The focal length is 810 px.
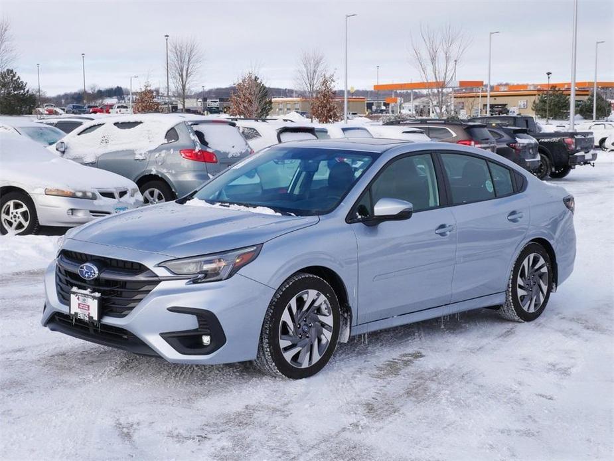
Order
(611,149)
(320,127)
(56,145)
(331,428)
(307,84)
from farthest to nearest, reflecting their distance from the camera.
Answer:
1. (307,84)
2. (611,149)
3. (320,127)
4. (56,145)
5. (331,428)

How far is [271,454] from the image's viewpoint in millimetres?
4055

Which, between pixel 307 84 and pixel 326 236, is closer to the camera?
pixel 326 236

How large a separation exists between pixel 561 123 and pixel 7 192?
162 ft

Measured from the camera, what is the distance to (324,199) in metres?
5.63

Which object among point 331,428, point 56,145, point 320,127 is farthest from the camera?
point 320,127

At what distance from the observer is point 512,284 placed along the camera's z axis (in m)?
6.77

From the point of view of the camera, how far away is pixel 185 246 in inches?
189

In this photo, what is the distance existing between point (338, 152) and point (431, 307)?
1339 mm

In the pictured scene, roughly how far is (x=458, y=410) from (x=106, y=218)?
2697 millimetres

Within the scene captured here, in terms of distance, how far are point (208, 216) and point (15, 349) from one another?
5.59ft

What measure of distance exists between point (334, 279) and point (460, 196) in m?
1.57

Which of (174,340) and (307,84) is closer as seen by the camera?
(174,340)

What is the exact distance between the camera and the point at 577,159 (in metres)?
22.4

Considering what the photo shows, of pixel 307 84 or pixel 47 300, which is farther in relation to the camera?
pixel 307 84

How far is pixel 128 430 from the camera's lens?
4.30 meters

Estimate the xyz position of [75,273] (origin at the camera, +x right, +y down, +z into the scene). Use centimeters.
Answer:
(-143, 26, 504)

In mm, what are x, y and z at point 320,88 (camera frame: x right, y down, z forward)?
(840, -9008, 51500)

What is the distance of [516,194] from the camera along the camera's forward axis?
691 cm

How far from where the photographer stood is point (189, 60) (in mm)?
54812

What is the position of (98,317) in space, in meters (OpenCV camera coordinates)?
(-1.24, 0.52, 4.86)

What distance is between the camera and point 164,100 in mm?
73125

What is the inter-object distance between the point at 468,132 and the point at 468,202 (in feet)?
41.2
